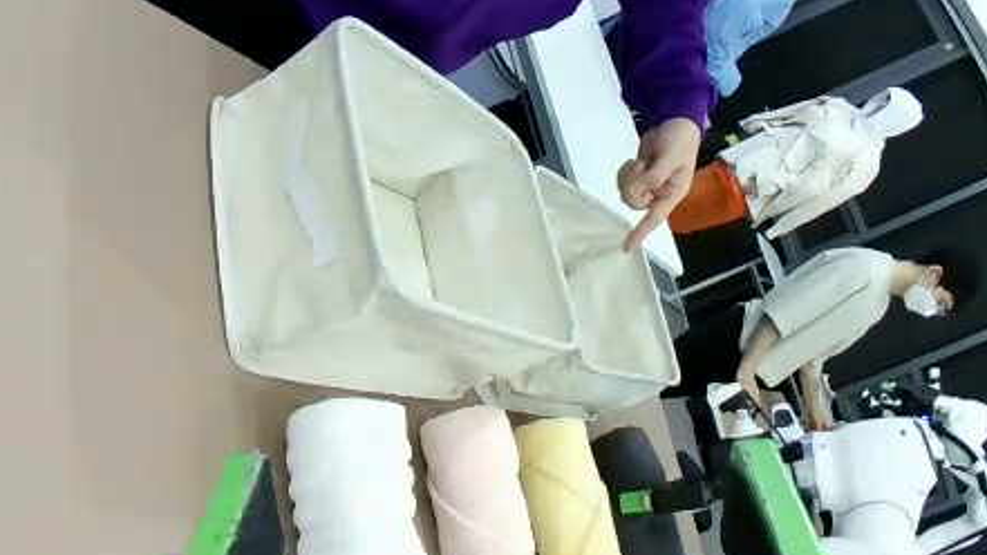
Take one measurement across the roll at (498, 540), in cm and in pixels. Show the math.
True span ~ 7.4 cm
Opposite edges: (441, 554), (532, 532)
Span in the image = sqrt((532 - 441)**2 + (554 - 532)**2) = 94 px
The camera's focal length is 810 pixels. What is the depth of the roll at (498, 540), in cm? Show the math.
Distance from the camera = focal length * true span / span in the image = 810 * 7.4 / 94 = 63.8 cm
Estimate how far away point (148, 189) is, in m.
0.50
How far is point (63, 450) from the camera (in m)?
0.37
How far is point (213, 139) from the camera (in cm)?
56.7
